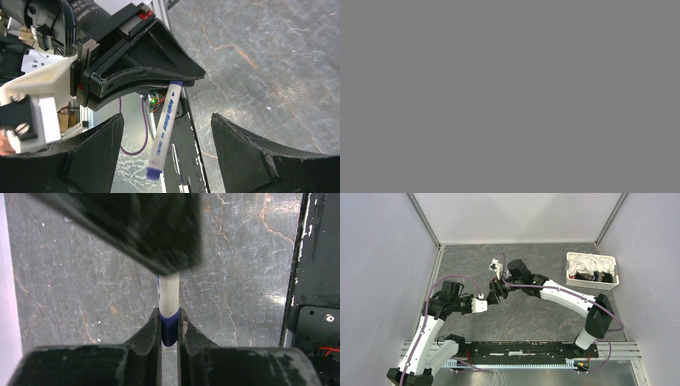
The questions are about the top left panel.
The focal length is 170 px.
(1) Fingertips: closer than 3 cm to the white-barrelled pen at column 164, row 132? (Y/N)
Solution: Y
